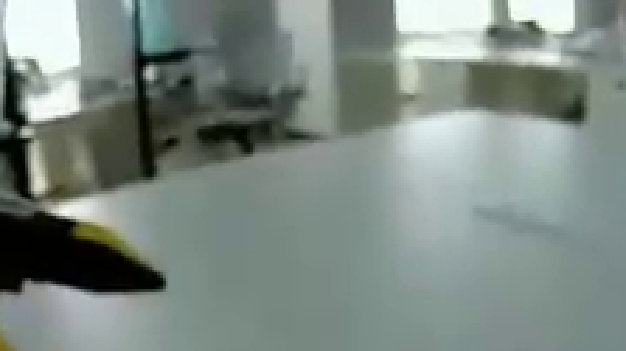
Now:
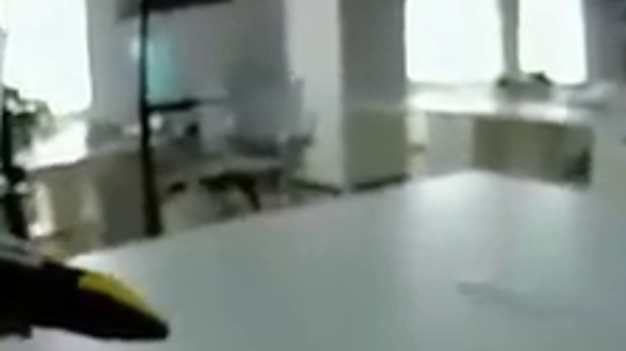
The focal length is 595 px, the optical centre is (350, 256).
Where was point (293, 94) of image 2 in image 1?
[282, 46]
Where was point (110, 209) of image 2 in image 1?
[102, 163]
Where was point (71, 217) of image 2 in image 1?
[63, 174]
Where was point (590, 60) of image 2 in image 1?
[581, 9]
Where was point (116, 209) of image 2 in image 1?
[109, 161]
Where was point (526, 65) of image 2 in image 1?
[516, 14]
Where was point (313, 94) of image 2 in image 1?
[302, 45]
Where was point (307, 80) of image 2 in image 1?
[296, 32]
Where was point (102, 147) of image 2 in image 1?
[95, 101]
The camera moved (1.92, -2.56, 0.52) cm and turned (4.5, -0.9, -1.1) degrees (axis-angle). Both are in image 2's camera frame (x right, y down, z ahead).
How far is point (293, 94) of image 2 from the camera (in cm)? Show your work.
Match in image 1: (282, 46)
Lens distortion: too large to triangulate
Depth by eye ≈ 364.4 cm
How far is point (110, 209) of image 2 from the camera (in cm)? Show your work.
Match in image 1: (102, 163)
Lens distortion: too large to triangulate
Depth by eye ≈ 219.0 cm
